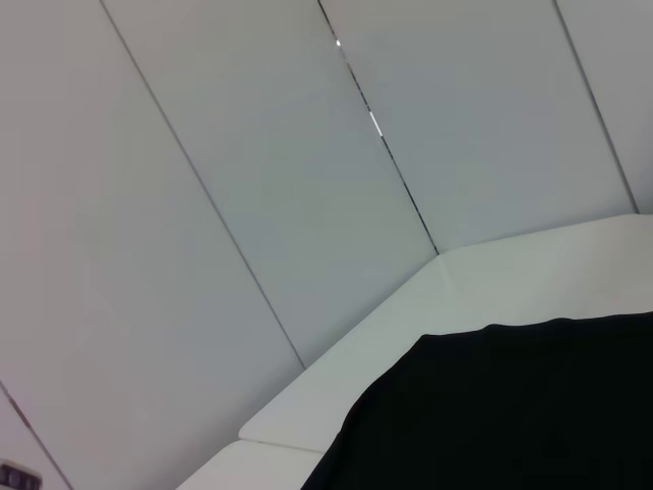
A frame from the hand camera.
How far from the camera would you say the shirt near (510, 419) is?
About 24.4in.
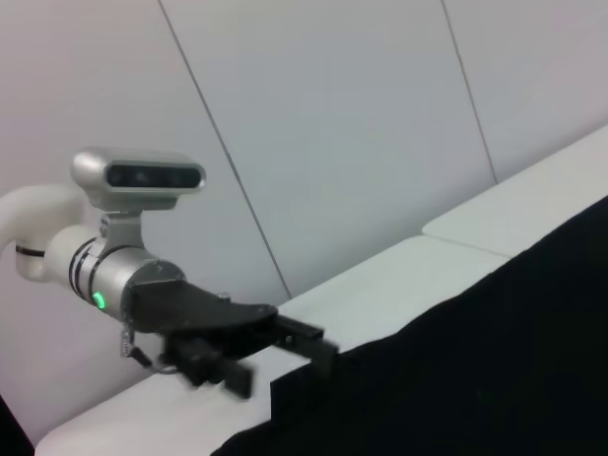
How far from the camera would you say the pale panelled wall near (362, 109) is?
About 35.2in.
